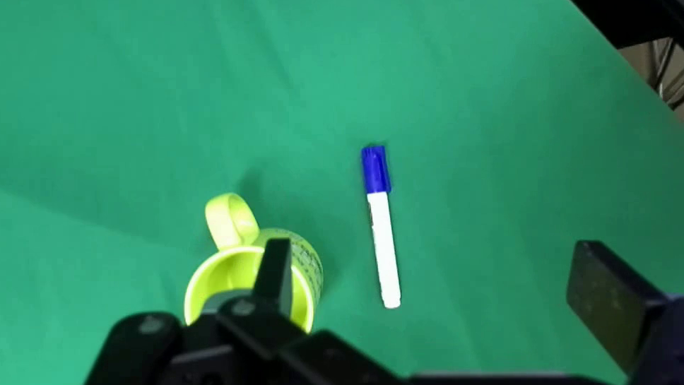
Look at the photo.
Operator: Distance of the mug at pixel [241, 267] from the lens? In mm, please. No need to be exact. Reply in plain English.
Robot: The photo places the mug at pixel [241, 267] at a depth of 423 millimeters.
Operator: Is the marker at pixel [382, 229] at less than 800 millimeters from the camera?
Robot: Yes
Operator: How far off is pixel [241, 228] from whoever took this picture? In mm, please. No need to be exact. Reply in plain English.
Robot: Pixel [241, 228] has a depth from the camera of 408 millimeters.
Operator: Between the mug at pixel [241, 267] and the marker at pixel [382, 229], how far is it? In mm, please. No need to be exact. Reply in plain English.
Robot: The 3D distance between the marker at pixel [382, 229] and the mug at pixel [241, 267] comes to 120 millimeters.
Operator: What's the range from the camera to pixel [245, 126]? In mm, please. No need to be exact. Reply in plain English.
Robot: The distance between the camera and pixel [245, 126] comes out to 422 millimeters.
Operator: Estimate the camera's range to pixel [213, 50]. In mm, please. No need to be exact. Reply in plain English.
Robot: Along the camera's viewing axis, pixel [213, 50] is 418 millimeters out.
